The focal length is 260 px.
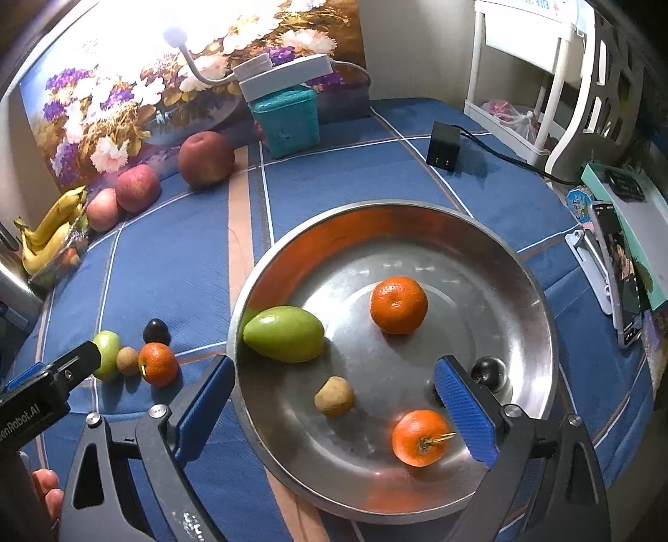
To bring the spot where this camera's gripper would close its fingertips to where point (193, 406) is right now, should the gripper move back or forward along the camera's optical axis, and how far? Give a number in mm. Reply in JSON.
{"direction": "back", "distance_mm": 57}

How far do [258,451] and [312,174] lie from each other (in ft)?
0.912

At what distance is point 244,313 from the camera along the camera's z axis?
6.55 inches

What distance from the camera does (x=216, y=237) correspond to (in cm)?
24.4

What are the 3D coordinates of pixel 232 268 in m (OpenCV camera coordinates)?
(-0.093, -0.017, 0.223)

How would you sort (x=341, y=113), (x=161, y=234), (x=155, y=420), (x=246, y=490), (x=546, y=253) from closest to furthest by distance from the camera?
(x=155, y=420) → (x=246, y=490) → (x=546, y=253) → (x=161, y=234) → (x=341, y=113)

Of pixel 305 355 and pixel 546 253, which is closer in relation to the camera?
pixel 305 355

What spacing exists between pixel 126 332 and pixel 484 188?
1.422 ft

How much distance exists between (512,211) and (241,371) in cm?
31.2

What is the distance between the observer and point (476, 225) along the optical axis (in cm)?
18.3

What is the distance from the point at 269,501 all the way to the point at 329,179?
0.310 meters

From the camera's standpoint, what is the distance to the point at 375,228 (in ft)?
0.690

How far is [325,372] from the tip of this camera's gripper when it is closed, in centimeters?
5.0

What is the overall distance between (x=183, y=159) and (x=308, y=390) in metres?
0.297

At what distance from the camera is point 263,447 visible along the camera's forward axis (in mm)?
122

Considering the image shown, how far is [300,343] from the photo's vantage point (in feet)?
0.504

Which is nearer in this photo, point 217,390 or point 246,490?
point 217,390

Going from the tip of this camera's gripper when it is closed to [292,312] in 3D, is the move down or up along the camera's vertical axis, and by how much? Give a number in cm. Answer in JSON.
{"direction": "up", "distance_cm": 2.0}

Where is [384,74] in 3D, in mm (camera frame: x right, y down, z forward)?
(99, -406, 355)

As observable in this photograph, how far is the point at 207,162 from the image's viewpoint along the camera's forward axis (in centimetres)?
25.6

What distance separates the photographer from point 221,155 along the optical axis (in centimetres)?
26.5

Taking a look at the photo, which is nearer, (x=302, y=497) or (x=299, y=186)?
(x=302, y=497)

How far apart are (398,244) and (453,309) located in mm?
72

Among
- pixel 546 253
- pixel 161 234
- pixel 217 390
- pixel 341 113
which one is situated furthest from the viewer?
pixel 341 113

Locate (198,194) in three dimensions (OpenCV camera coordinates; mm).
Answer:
(-176, -120, 286)

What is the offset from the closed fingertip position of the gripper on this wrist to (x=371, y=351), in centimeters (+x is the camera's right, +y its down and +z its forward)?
(2.7, 1.0, 4.8)

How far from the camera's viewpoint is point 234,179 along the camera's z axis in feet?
0.954
